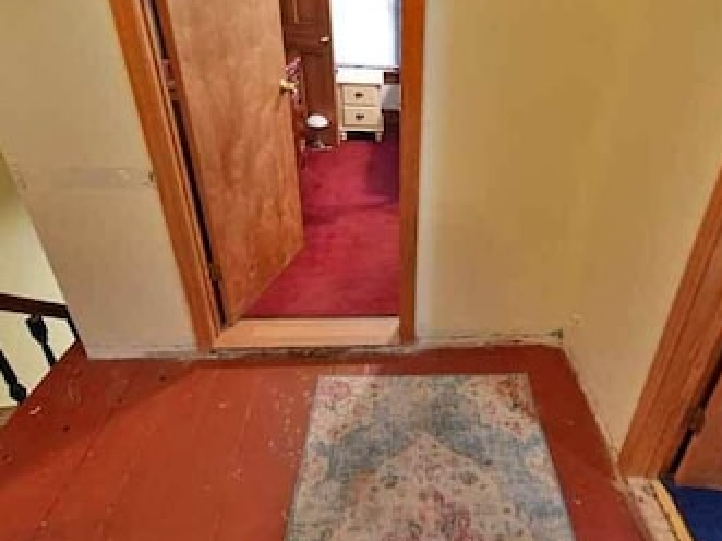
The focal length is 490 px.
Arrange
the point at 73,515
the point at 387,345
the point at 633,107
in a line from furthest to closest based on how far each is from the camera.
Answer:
the point at 387,345
the point at 73,515
the point at 633,107

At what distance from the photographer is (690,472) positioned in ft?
3.98

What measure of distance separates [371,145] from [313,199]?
130 cm

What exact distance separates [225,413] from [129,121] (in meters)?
0.98

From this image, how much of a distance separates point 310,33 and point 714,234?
12.4 feet

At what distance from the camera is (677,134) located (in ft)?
3.49

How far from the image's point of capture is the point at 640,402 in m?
1.24

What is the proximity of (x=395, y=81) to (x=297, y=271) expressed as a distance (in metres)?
2.71

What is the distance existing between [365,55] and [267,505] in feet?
14.0

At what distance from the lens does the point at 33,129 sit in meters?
1.68

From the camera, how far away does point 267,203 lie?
234cm

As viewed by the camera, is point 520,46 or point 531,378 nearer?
point 520,46

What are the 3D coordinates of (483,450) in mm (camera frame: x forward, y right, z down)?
(1519, 408, 575)

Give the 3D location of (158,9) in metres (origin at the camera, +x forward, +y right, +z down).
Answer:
(1.58, -0.56, -0.76)

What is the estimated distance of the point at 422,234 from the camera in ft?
5.88

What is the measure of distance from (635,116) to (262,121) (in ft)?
4.98

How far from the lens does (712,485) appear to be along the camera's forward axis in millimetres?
1216

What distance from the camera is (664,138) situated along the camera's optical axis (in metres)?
1.12

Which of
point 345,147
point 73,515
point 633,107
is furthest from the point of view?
point 345,147

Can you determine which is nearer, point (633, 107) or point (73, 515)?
point (633, 107)

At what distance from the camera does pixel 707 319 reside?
3.28 feet

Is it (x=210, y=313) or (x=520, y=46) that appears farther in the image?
(x=210, y=313)

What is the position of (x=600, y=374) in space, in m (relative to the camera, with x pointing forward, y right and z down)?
(1.53, 0.82, 0.35)
